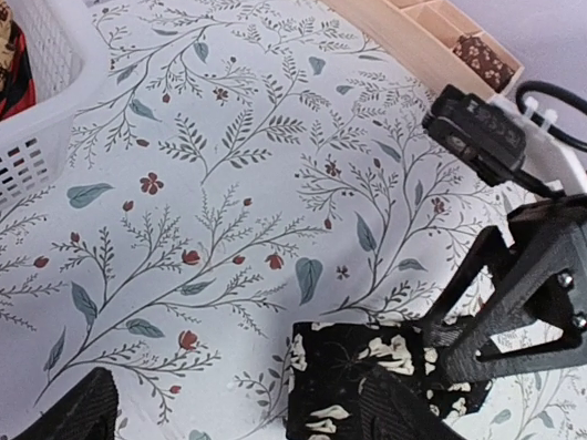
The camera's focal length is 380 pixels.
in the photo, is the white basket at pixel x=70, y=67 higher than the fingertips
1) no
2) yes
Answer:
2) yes
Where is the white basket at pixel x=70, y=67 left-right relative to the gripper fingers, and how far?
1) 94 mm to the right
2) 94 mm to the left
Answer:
2) 94 mm to the left
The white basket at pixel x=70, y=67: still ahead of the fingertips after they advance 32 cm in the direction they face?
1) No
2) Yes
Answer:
1) No
